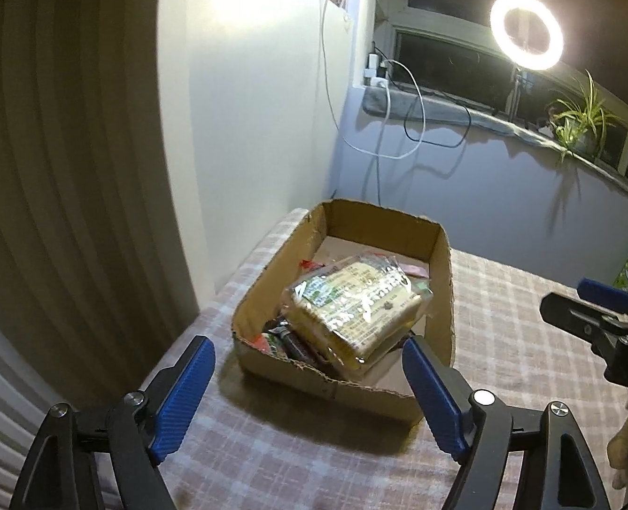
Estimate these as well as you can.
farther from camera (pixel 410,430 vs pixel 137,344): pixel 137,344
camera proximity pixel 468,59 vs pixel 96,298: pixel 96,298
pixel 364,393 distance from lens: 172 millimetres
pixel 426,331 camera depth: 279 millimetres
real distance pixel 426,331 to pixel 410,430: 111 millimetres
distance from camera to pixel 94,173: 223 millimetres
